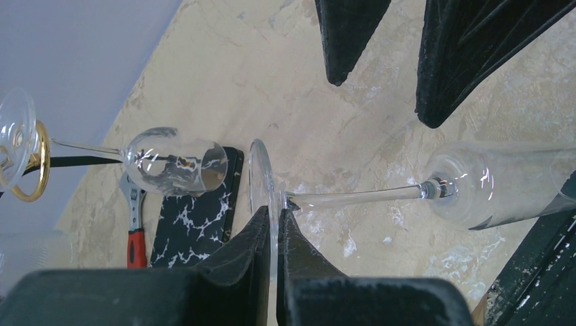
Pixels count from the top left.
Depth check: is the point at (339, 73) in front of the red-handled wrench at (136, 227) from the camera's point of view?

Yes.

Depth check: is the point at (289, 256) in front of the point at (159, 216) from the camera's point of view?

Yes.

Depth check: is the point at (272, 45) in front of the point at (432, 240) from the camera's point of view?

No.

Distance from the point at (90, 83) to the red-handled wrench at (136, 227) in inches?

The distance is about 11.9 inches.

